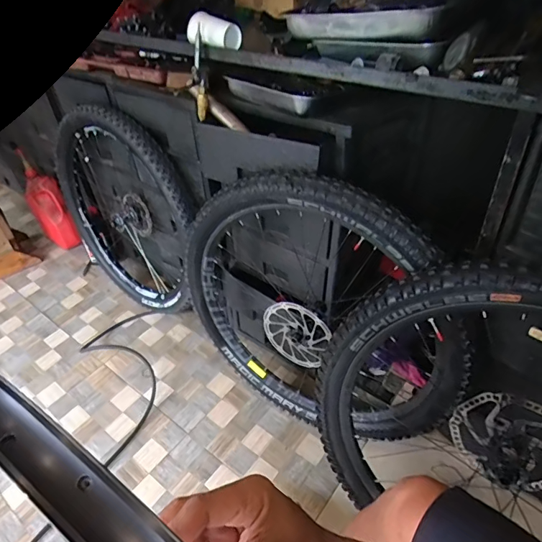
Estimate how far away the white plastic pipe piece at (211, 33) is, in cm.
84.7
